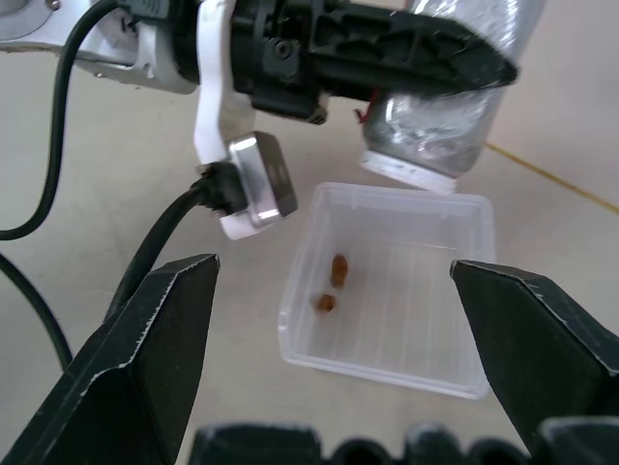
The box at x=387, y=291 sits 250 mm from the camera.
The range offset of the point at x=109, y=201 beyond the uncapped jar at x=441, y=136 is 187 mm.
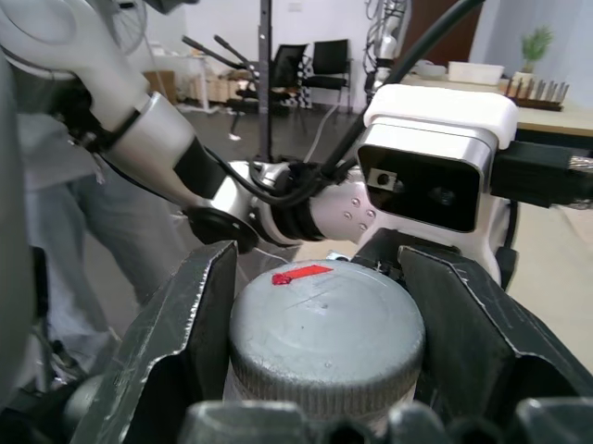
The lid at x=325, y=338 sits 77 mm from the camera.
The range offset of the point at x=556, y=176 beyond the point at x=350, y=376 is 39 mm.
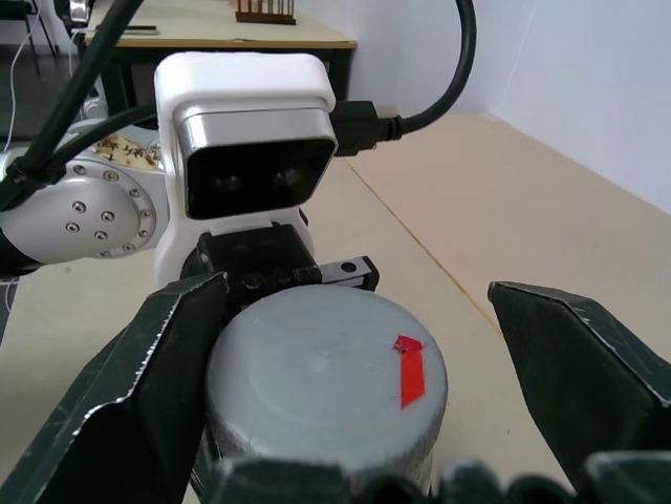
The lid at x=320, y=379 sits 79 mm from the camera.
The range offset of the point at x=210, y=147 beyond the point at x=353, y=442 is 32 mm.
